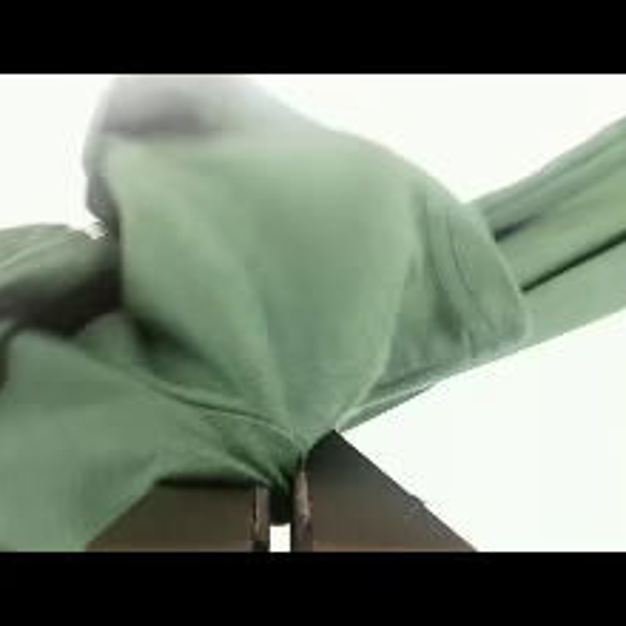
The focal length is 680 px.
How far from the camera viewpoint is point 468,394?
607 mm

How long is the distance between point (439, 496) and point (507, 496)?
67 millimetres

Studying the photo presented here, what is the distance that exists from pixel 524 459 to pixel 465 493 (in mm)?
71

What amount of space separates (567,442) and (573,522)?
0.070m

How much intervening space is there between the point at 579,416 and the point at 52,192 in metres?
0.501

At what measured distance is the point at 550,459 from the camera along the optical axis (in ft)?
2.035

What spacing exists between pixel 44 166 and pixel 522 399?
0.451 metres

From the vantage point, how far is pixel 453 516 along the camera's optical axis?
0.569 meters

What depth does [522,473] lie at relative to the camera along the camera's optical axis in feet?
1.985

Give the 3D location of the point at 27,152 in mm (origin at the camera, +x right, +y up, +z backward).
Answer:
(-217, 122, -514)

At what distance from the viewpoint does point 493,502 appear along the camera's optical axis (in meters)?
0.586

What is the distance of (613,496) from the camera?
63.8 cm

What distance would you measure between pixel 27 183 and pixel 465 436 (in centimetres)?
41.1

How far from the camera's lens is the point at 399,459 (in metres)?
0.567

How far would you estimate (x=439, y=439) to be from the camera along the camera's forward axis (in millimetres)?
585

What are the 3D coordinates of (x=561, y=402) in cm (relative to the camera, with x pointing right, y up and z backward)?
(23.0, -8.3, -63.9)

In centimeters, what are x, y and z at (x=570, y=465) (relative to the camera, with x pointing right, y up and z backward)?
(23.4, -13.9, -62.7)

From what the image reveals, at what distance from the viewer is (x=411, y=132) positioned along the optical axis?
25.44 inches
